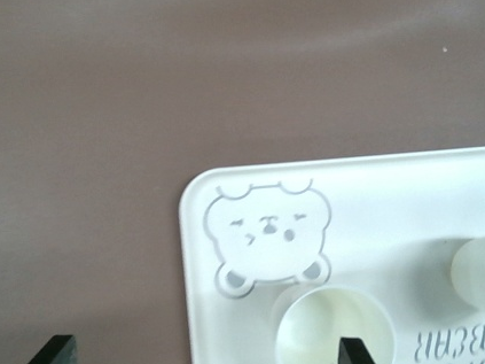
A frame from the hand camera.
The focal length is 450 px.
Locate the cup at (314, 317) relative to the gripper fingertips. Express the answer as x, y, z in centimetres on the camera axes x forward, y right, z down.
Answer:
(19.3, 7.4, 3.7)
